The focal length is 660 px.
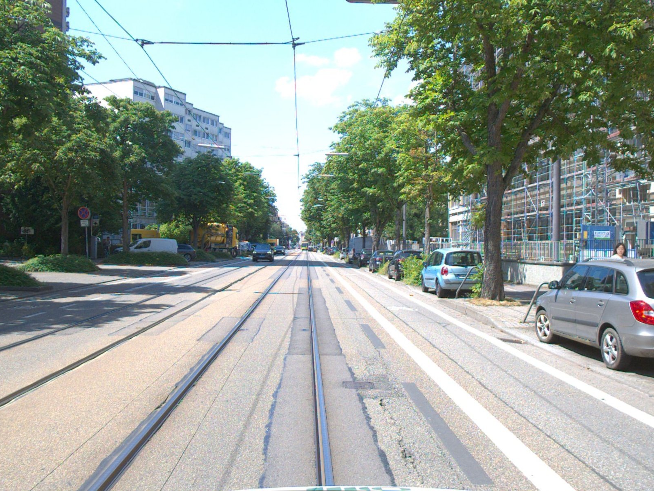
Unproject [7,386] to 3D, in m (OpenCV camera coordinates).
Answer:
(-3.40, 1.43, 7.02)

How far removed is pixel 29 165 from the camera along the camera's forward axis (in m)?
30.9

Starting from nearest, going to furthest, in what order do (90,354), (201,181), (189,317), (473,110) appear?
(90,354) < (189,317) < (473,110) < (201,181)

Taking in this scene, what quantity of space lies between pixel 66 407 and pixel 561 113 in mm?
16363

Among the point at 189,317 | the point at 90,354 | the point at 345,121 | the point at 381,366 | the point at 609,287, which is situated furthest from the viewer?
the point at 345,121

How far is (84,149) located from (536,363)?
25889 mm

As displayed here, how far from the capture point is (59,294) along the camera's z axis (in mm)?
20767

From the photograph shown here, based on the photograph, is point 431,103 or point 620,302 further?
point 431,103

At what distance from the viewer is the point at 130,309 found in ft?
51.4

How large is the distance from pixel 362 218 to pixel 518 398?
165ft

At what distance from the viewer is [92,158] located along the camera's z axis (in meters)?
30.1

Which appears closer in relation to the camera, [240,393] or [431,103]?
[240,393]

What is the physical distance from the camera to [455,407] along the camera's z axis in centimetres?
650

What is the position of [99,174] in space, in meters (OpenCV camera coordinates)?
(-11.42, -3.38, 32.99)

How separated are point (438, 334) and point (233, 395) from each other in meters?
6.04

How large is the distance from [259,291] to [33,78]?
9.18 m

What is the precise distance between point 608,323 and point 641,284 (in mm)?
940

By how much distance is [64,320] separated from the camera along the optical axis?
43.5 feet

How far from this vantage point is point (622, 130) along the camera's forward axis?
1500cm

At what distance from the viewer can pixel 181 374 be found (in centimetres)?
788

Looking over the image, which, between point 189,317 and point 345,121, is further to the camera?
point 345,121

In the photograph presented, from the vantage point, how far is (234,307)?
54.1 ft

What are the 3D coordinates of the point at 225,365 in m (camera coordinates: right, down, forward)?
(-1.32, 1.48, 8.56)
